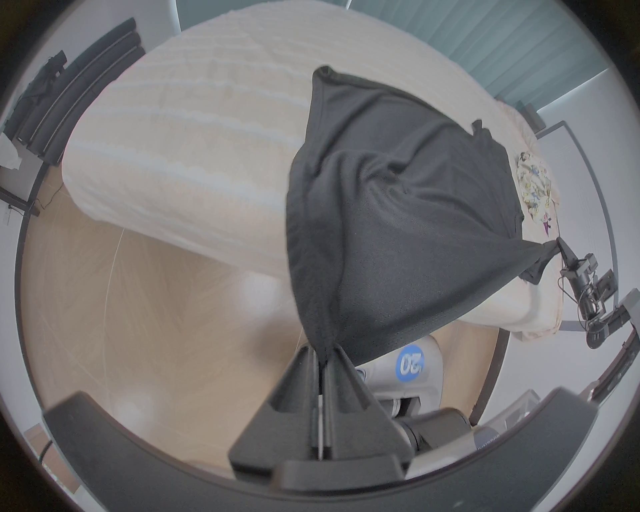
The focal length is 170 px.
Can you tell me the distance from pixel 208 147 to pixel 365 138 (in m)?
0.187

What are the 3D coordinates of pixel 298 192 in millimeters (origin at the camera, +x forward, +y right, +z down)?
(157, -19, -59)

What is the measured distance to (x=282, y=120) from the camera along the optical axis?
0.569 ft

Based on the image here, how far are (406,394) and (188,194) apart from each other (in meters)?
0.592

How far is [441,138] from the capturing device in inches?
9.22

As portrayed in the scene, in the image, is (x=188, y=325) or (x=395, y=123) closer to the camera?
(x=395, y=123)

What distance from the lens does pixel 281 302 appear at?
0.557 meters

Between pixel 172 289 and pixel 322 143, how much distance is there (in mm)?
630

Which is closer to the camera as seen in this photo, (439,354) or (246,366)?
(439,354)

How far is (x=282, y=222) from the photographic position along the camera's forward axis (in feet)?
0.546

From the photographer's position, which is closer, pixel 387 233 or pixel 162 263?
pixel 387 233

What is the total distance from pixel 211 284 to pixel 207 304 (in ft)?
0.232

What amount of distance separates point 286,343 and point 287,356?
0.050 m

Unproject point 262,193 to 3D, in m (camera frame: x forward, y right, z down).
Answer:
(0.159, -0.055, -0.061)

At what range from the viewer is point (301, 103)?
184mm

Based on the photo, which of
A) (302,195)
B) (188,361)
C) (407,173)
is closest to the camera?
(302,195)

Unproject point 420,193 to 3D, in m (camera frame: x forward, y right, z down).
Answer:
(0.190, 0.126, -0.077)

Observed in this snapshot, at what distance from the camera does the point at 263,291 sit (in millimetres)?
548

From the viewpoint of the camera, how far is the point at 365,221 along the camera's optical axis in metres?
0.177

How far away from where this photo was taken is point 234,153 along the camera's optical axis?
0.510ft

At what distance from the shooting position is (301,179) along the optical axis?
160mm

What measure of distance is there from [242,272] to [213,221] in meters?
0.406

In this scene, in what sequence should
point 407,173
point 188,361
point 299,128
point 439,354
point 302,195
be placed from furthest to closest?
point 188,361
point 439,354
point 407,173
point 299,128
point 302,195
